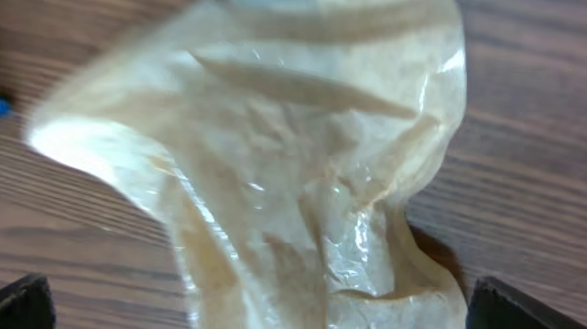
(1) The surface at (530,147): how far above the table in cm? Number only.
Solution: 0.0
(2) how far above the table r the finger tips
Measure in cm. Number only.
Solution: 9.5
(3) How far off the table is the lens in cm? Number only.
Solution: 17.4
